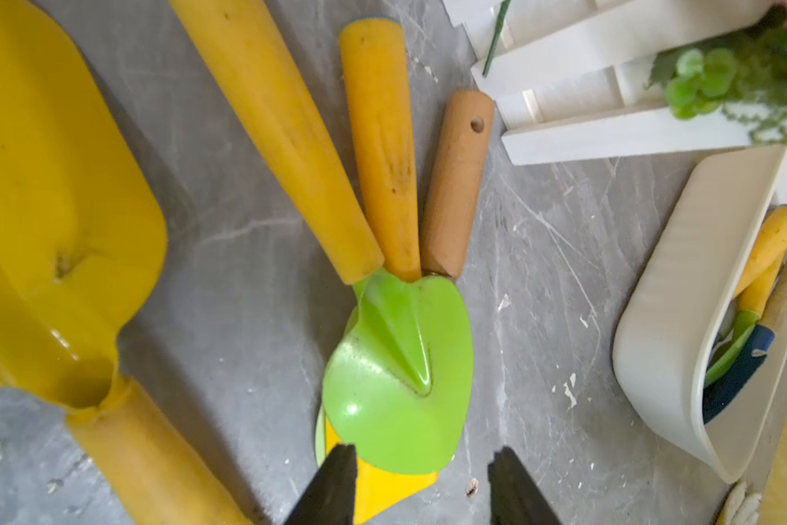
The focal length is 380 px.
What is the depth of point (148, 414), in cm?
10.6
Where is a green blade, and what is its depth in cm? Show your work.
Pixel: (399, 377)
Opposite edges: (380, 470), (418, 280)
Apparent size = sqrt((418 - 380)^2 + (470 - 280)^2) = 194 px
True size ≈ 8.0 cm
Distance from the camera = focal length * true size / apparent size = 380 * 8.0 / 194 = 15.7 cm
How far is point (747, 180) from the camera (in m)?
0.280
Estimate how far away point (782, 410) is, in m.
0.605
